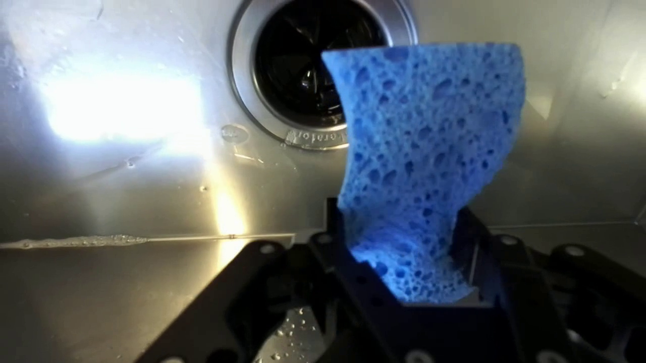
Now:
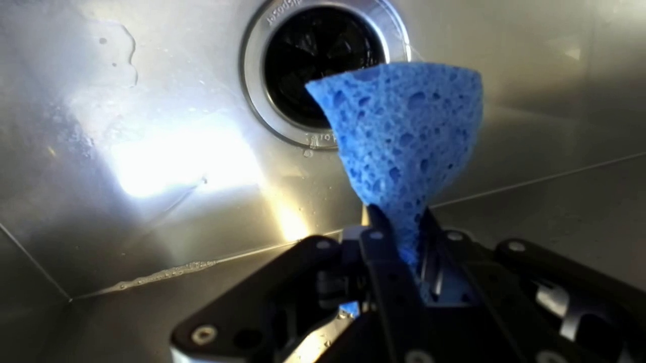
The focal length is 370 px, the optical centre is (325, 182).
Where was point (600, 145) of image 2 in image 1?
[558, 207]
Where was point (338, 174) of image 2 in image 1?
[304, 175]
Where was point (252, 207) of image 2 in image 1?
[199, 190]
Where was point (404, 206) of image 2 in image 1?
moved
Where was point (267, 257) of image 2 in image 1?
[204, 248]
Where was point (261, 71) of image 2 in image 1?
[252, 47]
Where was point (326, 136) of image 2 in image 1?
[305, 135]
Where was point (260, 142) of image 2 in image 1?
[231, 123]
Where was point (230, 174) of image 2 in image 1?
[188, 149]
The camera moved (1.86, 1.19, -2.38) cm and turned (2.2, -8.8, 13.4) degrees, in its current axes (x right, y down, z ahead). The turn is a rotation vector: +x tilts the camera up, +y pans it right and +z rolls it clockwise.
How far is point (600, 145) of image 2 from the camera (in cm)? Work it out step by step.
In image 1: (558, 207)
Lens distortion: small
Corrected for the turn = (558, 207) rotated by (-2.2, 8.8, -13.4) degrees = (647, 156)
Disparity in x = 647 − 600 = 47 px
Pixels from centre = 647 − 325 = 322 px
Depth = (focal length × move right − pixels from centre × move ahead) / disparity = (370 × 1.86 − 322 × (-2.38)) / 47 = (688.2 − (-766.36)) / 47 = 1454.56 / 47 = 30.9 cm
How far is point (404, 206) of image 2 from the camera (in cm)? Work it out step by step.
In image 1: it moved, so can't triangulate
Depth by eye ≈ 14.5 cm
